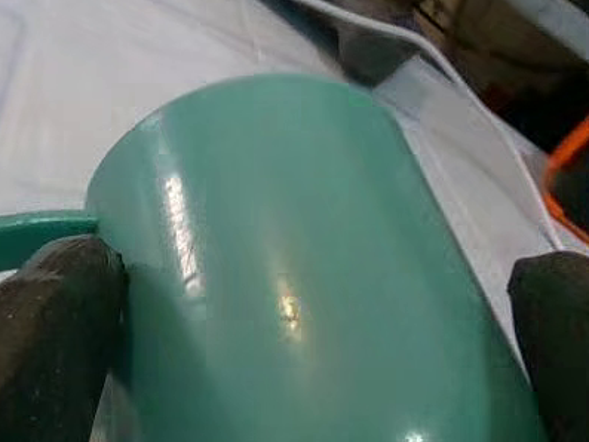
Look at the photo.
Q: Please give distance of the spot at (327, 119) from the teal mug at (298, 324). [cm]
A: I'd say 4.5 centimetres.
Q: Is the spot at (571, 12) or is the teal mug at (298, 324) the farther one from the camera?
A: The spot at (571, 12), by depth.
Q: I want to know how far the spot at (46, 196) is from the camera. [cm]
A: About 16.6 centimetres.
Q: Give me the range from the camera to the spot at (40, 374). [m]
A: 0.065 metres, roughly.
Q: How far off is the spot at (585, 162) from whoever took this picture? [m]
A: Maybe 0.359 metres.
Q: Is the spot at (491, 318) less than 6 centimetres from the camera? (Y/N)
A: N
